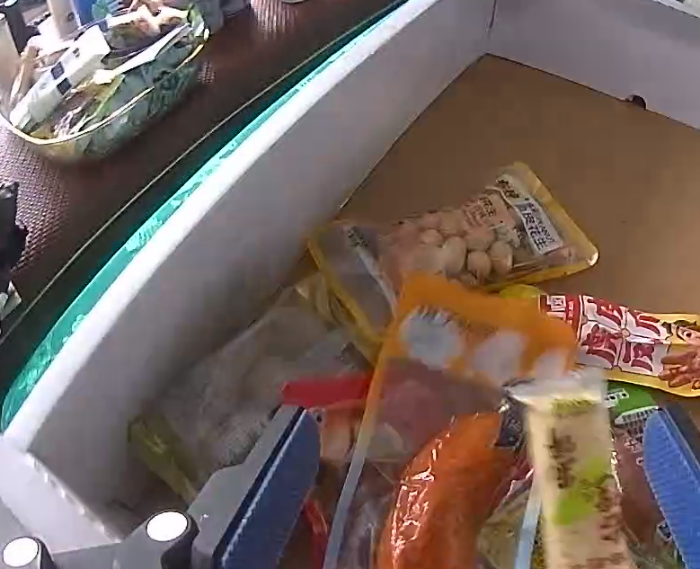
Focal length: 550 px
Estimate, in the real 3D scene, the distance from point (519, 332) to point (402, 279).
about 7.1 cm
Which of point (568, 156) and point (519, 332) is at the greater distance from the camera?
point (568, 156)
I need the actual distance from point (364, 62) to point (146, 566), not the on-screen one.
about 29.2 cm
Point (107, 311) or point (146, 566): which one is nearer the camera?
point (146, 566)
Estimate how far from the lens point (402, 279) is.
about 29.9 cm
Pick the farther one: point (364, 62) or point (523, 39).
point (523, 39)
